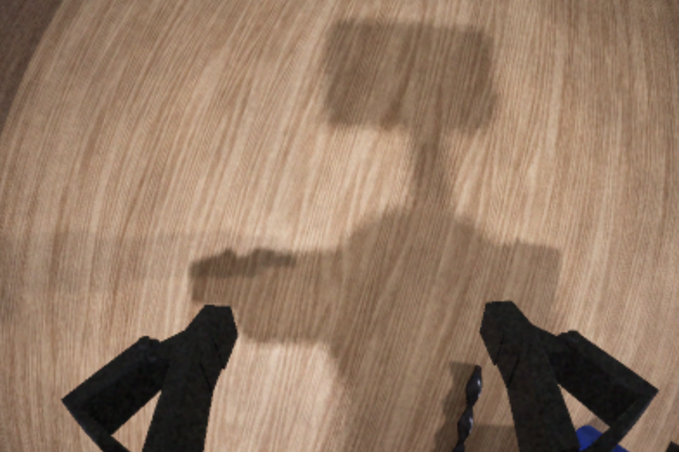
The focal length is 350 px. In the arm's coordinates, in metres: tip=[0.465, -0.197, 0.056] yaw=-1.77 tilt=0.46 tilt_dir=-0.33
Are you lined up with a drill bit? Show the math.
Drill bit: pixel (465, 425)
Where the gripper would land: (351, 298)
Gap right in the picture ≈ 0.058 m
Gap up in the picture ≈ -0.071 m
Picture right, in the arm's axes = (cos(yaw), sin(yaw)) = (cos(-1.77), sin(-1.77)) = (-0.198, -0.980)
Picture up, in the arm's axes = (-sin(yaw), cos(yaw)) = (0.980, -0.198)
Move = gap right × picture right + gap up × picture up = 0.058 × (-0.198, -0.980) + (-0.071) × (0.980, -0.198) = (-0.081, -0.043) m
New position = tip + move = (0.465, -0.197) + (-0.081, -0.043) = (0.384, -0.240) m
Distance to move = √((-0.081)² + (-0.043)²) = 0.092 m
Lined up (within 0.02 m)? 0.092 ≥ 0.02, so no
